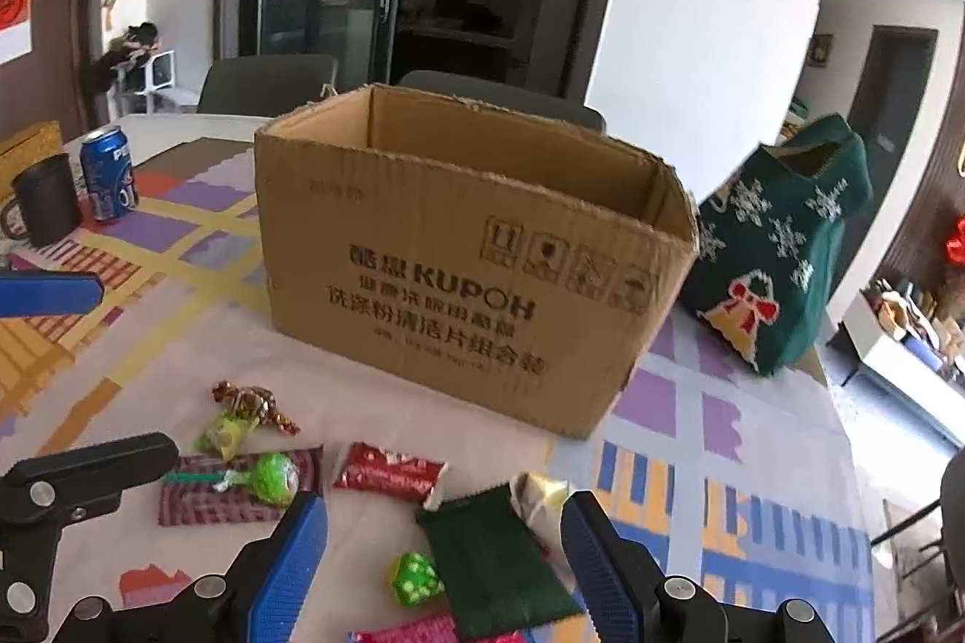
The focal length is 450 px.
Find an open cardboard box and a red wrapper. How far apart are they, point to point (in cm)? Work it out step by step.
Open cardboard box: pixel (475, 268), depth: about 21.5 cm
Red wrapper: pixel (390, 472), depth: about 22.9 cm
Difference across the image: about 11.1 cm
Depth difference = 22.9 - 21.5 = 1.4 cm
Distance = sqrt(difference across the image^2 + depth difference^2) = sqrt(11.1^2 + 1.4^2) = 11.2 cm
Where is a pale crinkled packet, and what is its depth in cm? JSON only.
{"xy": [540, 495], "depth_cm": 20.3}
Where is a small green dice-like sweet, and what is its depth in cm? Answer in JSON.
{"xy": [416, 578], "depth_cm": 18.7}
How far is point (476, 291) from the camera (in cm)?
22.5
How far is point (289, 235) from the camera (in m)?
0.24
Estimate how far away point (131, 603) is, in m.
0.17
